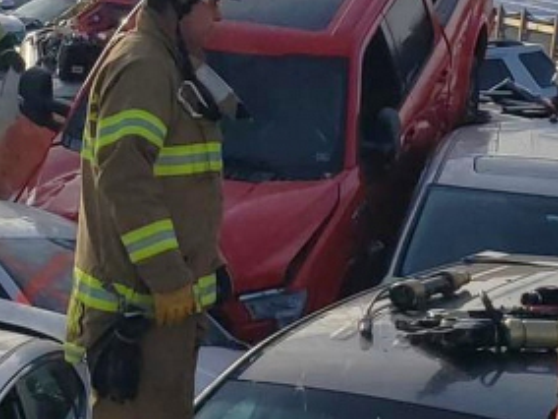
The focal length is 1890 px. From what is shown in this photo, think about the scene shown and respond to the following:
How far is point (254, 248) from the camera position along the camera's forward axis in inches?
335

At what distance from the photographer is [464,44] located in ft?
39.3

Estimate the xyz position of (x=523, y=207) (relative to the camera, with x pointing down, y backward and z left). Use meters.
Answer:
(-0.01, -8.60, -1.11)

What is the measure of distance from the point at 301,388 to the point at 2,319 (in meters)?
2.29

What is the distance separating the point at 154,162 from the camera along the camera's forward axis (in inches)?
181

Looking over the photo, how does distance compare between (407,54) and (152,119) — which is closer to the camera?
(152,119)

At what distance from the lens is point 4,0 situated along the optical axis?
2448cm

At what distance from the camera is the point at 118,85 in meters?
4.58

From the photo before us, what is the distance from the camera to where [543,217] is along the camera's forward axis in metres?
8.51

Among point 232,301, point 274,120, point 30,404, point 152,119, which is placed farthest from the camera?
point 274,120

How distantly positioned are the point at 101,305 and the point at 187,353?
0.25 meters

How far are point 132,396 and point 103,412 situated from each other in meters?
0.12

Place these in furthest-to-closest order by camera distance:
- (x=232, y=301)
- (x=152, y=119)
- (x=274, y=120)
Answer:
(x=274, y=120), (x=232, y=301), (x=152, y=119)

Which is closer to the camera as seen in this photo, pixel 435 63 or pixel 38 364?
pixel 38 364

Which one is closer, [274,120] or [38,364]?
[38,364]

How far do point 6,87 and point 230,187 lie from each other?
234 cm

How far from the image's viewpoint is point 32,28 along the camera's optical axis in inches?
840

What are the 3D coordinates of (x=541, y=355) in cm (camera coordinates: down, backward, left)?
(37, -483, -67)

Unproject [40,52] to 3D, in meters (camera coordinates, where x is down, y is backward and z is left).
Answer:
(-1.40, -16.86, 2.13)

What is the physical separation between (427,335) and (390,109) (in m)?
4.87

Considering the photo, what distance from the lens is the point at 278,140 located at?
9.44m

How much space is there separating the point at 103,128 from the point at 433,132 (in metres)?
6.46

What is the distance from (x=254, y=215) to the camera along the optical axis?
8734mm
